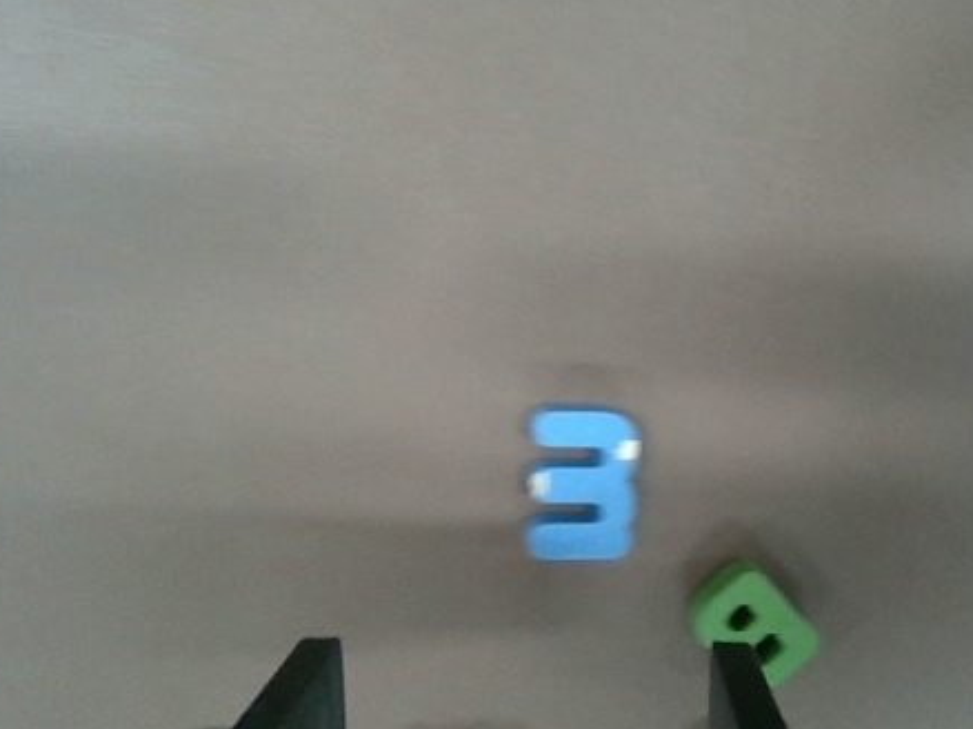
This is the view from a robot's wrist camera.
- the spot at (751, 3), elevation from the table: 0.00 m
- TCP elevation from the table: 0.05 m
